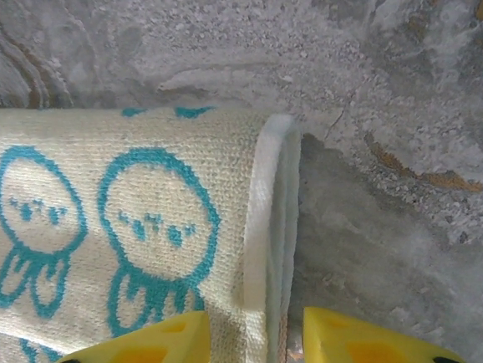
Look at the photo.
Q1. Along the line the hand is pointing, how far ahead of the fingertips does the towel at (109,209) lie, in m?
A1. 0.032 metres

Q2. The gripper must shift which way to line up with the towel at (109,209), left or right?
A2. Left

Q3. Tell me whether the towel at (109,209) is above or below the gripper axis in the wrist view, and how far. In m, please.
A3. Up: 0.021 metres

